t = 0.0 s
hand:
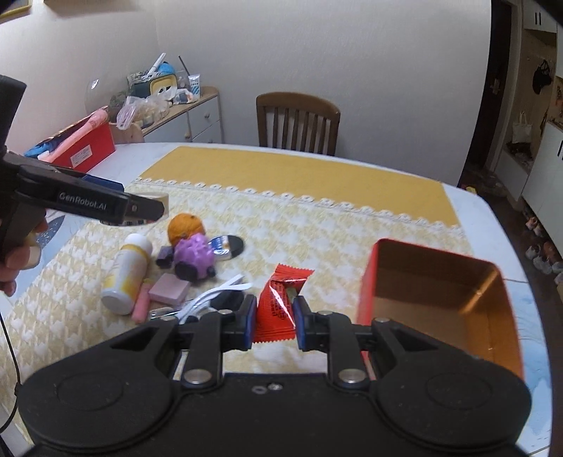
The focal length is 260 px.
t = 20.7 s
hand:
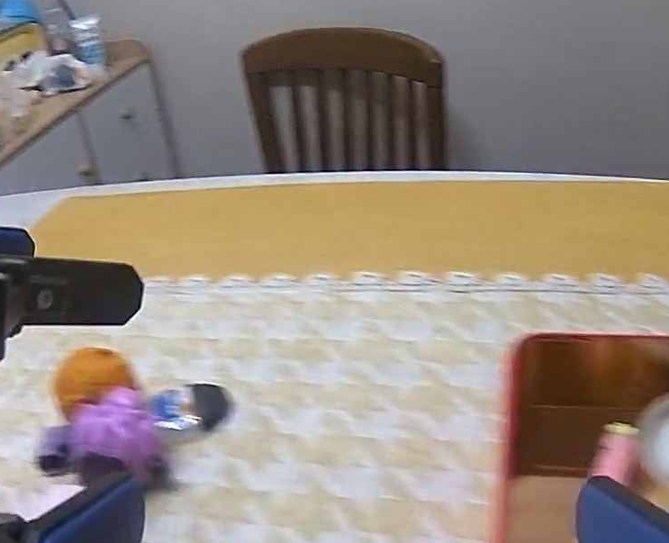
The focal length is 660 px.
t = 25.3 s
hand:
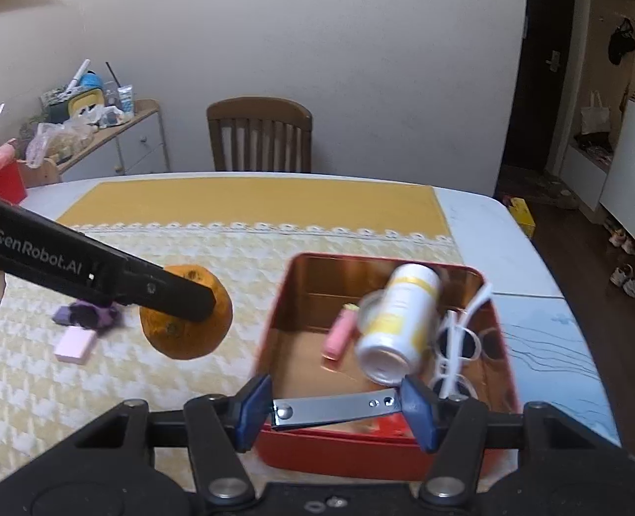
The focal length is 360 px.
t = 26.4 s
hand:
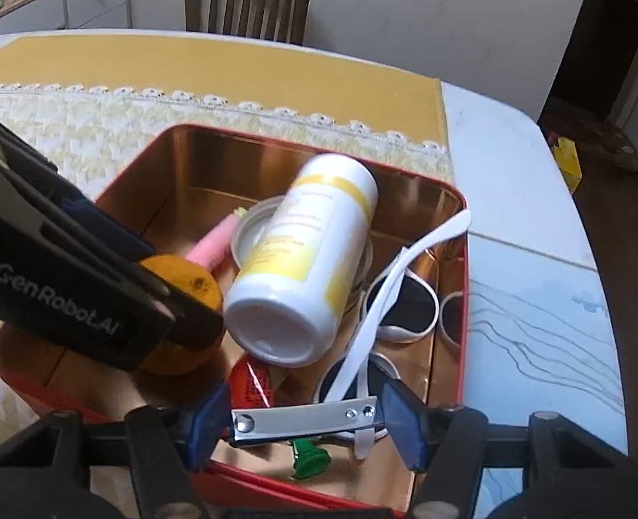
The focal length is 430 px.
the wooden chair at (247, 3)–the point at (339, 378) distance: 116 cm
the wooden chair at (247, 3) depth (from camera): 104 cm
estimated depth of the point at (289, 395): 20 cm
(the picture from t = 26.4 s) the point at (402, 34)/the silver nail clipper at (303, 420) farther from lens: The point at (402, 34)
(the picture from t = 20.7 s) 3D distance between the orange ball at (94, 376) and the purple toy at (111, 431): 5 cm
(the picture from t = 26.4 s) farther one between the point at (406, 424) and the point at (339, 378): The point at (339, 378)
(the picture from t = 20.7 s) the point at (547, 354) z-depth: 33 cm
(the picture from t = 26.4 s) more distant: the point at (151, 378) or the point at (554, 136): The point at (554, 136)
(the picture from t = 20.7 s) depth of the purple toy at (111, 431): 33 cm
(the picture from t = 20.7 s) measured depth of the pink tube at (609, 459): 30 cm
